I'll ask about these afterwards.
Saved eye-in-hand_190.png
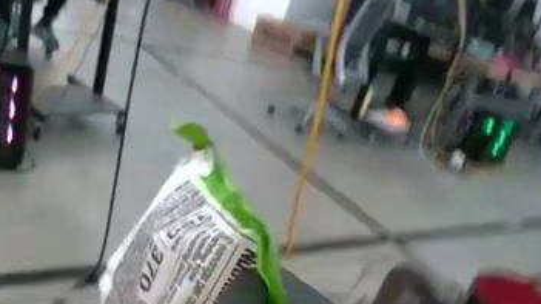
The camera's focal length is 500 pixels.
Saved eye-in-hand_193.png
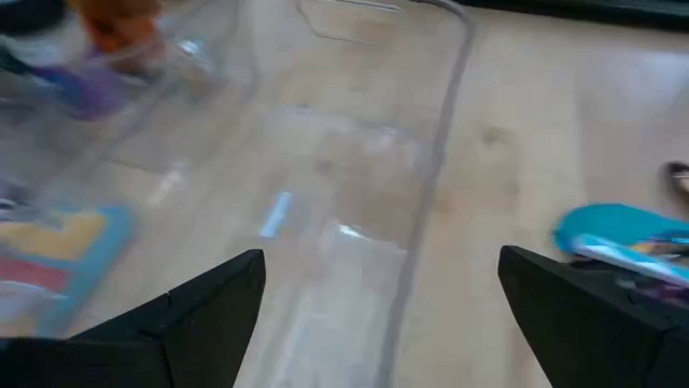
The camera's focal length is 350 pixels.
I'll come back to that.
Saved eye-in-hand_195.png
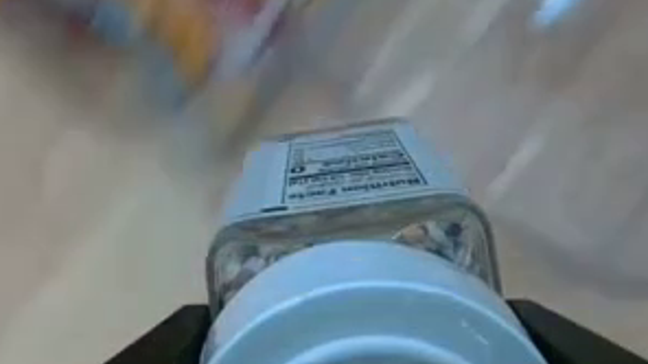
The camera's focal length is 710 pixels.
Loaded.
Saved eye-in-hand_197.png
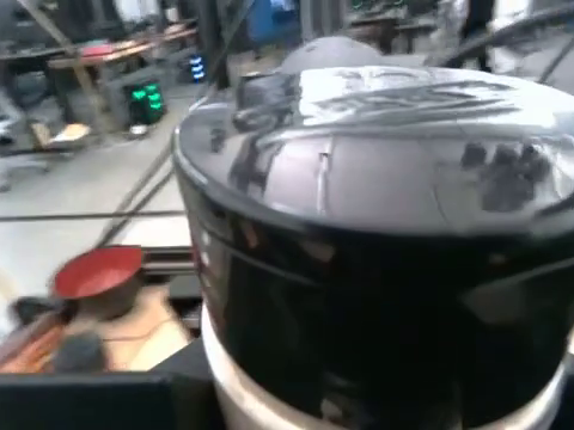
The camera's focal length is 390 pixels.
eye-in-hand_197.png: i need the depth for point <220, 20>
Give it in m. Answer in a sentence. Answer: Its depth is about 0.85 metres.
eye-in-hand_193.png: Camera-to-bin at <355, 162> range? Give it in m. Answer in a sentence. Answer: The bin at <355, 162> sits about 0.28 metres away.
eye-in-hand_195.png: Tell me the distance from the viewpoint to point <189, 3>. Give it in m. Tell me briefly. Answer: Roughly 0.30 metres from the viewpoint.
